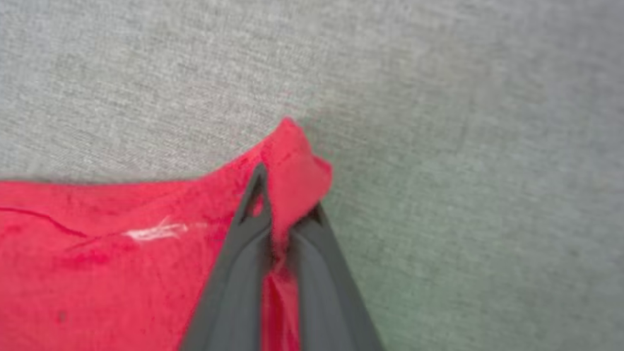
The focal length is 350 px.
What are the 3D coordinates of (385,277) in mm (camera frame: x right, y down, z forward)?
(23, 33, 116)

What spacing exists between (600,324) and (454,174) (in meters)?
0.069

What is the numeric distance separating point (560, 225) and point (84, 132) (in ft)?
0.526

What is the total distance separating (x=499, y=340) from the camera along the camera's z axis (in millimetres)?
120

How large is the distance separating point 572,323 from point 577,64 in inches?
3.30

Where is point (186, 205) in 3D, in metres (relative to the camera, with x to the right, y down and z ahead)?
(-0.040, 0.010, 0.106)

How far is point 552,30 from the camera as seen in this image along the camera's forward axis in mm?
115

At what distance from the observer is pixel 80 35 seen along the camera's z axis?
0.108 meters

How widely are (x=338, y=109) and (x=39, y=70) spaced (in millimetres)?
106

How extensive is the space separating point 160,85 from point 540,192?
0.422ft

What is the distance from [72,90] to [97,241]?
0.053m

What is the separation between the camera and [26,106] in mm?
109

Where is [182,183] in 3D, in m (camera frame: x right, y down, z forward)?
(-0.043, 0.003, 0.110)

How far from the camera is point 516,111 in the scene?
0.115m

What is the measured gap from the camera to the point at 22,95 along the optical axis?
108mm

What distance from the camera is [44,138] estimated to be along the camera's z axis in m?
0.109

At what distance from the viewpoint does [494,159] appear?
115 mm

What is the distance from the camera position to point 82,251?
0.106 m
